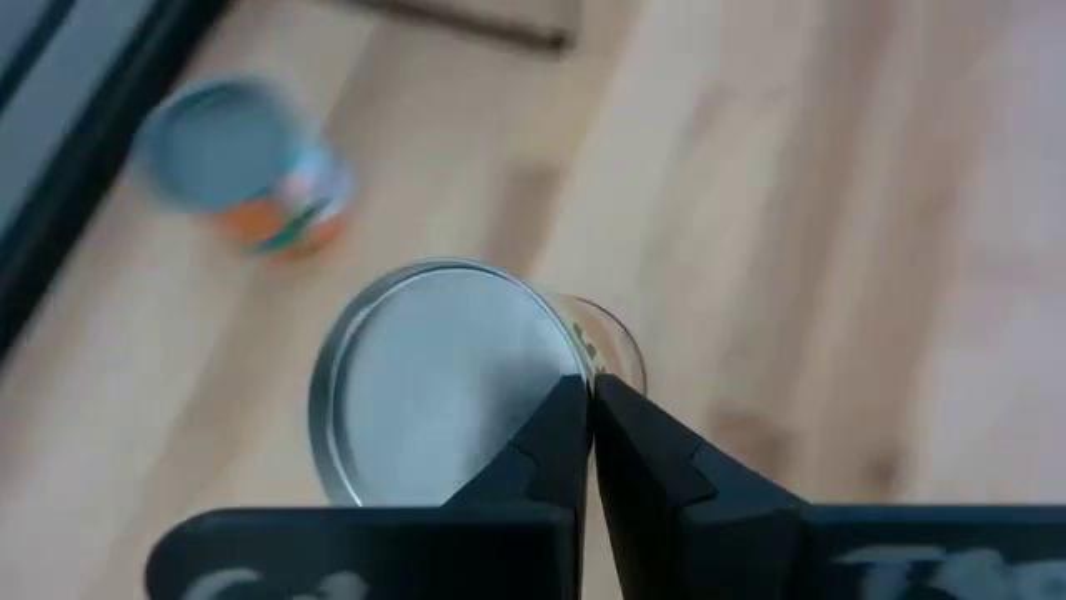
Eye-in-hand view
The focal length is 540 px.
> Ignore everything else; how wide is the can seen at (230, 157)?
0.058 meters
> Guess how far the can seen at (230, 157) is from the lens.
0.237 meters
